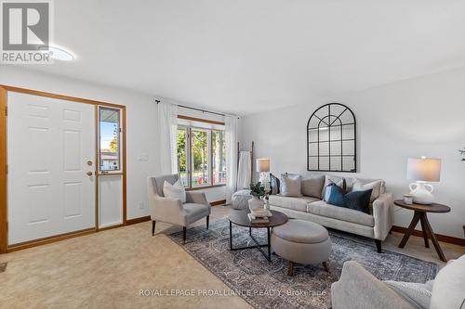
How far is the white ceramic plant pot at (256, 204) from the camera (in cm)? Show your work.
Edge pixels: (248, 204), (263, 204)
Real size: about 19.9 cm
Size in pixels = 263 - 248 = 15 px
Focal length: about 200 px
Distance = focal length * real size / size in pixels = 200 * 19.9 / 15 = 265.3 cm
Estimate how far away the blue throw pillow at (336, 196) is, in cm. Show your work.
Edge pixels: (334, 183), (334, 205)
Real size: about 33.9 cm
Size in pixels = 205 - 183 = 22 px
Distance = focal length * real size / size in pixels = 200 * 33.9 / 22 = 308.2 cm
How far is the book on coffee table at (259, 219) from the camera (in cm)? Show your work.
Edge pixels: (247, 217), (269, 221)
Real size: about 26.2 cm
Size in pixels = sqrt((269 - 247)^2 + (221 - 217)^2) = 22 px
Distance = focal length * real size / size in pixels = 200 * 26.2 / 22 = 238.2 cm
